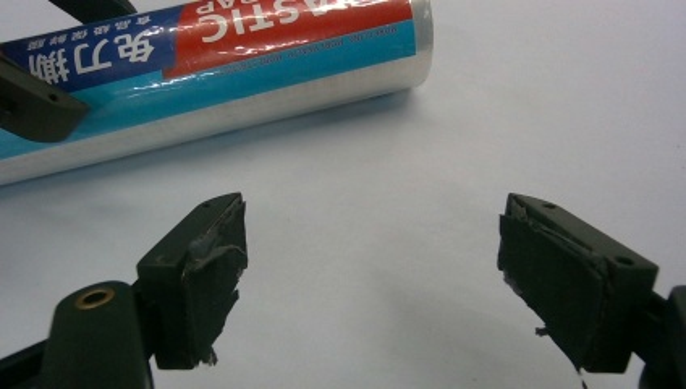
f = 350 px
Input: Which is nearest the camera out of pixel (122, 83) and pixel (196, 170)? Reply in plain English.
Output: Pixel (122, 83), I think.
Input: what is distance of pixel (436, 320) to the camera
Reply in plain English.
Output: Its depth is about 0.142 meters.
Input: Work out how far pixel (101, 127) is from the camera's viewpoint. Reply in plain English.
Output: It's 0.151 meters away.
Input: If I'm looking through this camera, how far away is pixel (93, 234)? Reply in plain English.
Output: Pixel (93, 234) sits about 0.168 meters away.
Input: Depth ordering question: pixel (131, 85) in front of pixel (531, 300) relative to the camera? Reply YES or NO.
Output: NO
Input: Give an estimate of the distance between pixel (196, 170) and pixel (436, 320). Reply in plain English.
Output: Best guess: 0.135 meters.
